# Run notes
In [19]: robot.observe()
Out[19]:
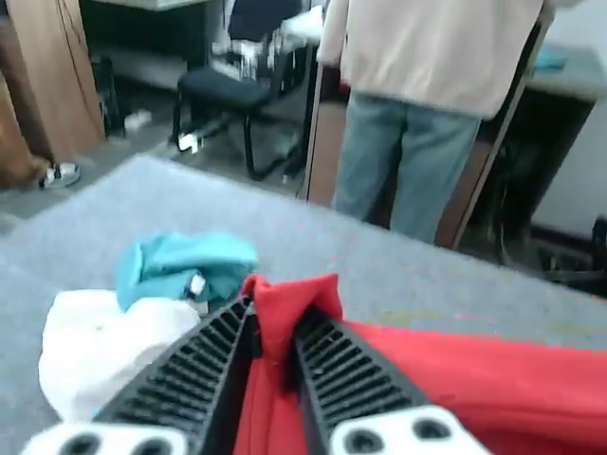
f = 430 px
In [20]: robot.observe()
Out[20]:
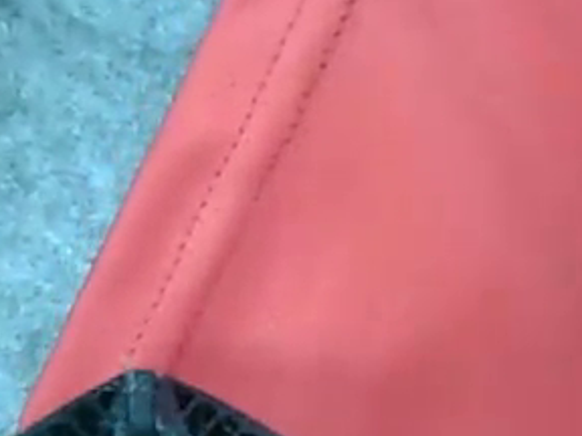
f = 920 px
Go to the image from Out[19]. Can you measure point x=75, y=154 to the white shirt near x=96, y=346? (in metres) 2.099 m.
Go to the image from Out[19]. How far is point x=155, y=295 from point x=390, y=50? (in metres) 0.717 m.
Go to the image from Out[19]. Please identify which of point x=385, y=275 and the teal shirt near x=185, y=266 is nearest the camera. The teal shirt near x=185, y=266.
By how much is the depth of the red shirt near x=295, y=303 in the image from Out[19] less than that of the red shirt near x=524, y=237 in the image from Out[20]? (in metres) 0.027 m.
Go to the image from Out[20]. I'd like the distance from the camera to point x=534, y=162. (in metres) 0.142 m.
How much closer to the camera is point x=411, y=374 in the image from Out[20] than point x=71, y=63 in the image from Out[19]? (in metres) 1.859 m.
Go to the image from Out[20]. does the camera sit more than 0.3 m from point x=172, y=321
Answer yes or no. No.
